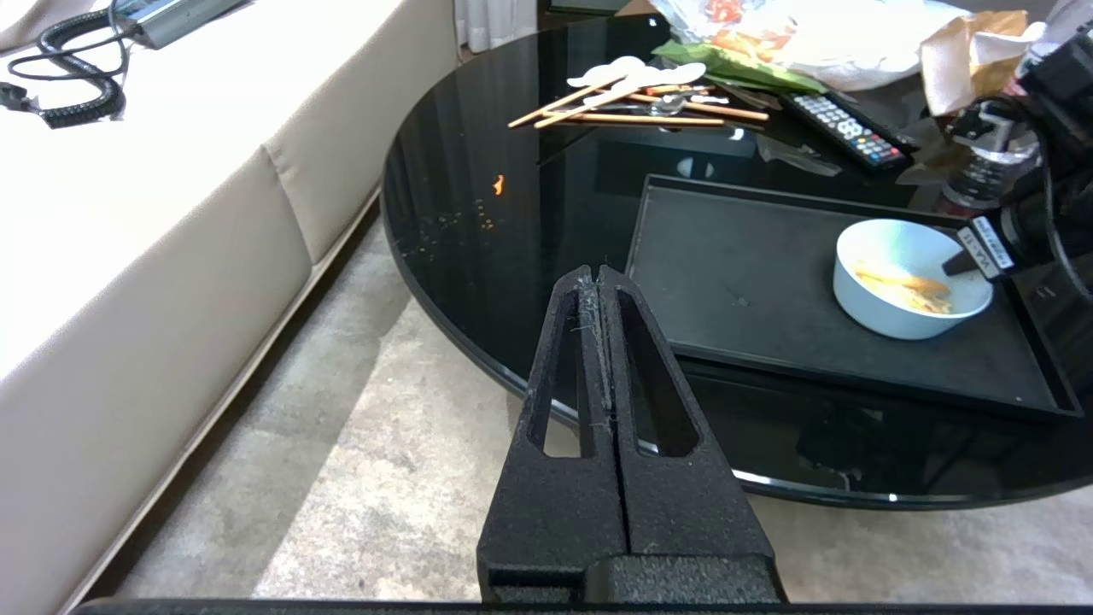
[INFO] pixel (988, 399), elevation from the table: 17 millimeters.
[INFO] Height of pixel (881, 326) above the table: 17 millimeters.
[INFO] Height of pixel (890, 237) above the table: 40 millimeters.
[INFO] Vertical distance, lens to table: 379 millimeters.
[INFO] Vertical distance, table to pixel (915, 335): 15 millimeters.
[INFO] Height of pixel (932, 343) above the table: 0 millimeters.
